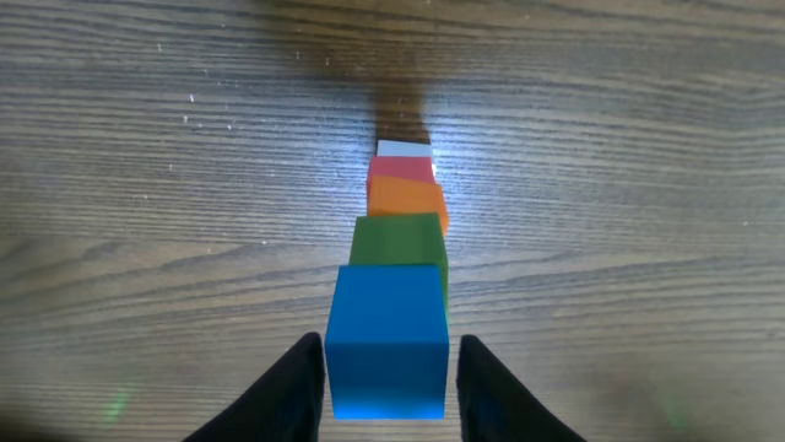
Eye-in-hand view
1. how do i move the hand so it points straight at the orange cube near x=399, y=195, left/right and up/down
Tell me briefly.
2 mm right and 17 mm up, roughly.
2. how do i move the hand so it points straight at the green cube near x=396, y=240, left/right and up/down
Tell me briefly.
1 mm right and 16 mm up, roughly.
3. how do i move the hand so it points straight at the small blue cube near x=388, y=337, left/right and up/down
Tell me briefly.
1 mm left and 13 mm up, roughly.
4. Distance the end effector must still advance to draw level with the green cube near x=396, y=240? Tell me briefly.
26 mm or so.
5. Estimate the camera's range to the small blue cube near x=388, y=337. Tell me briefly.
Looks like 85 mm.
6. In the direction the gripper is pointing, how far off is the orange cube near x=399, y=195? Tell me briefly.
The orange cube near x=399, y=195: 55 mm.
